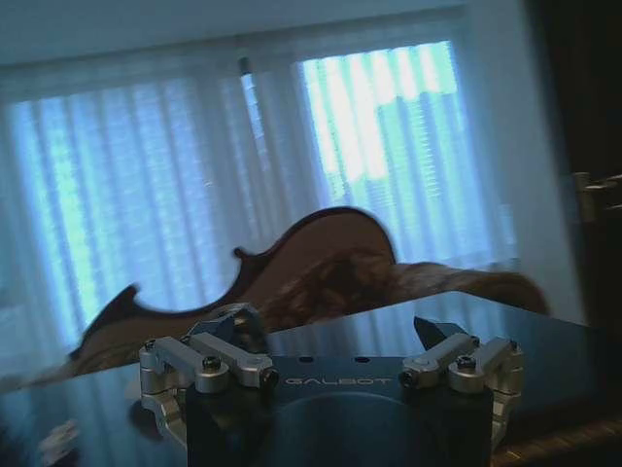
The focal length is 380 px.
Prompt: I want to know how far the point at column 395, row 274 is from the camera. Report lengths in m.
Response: 1.748m.

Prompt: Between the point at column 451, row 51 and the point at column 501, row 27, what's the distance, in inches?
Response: About 33.0in.

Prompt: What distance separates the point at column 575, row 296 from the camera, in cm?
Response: The point at column 575, row 296 sits about 188.7cm away.

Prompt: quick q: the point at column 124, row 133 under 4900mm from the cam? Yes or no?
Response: yes

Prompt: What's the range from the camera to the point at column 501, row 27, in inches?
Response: 78.9in from the camera.

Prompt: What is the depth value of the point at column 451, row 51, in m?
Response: Somewhere near 2.800m.

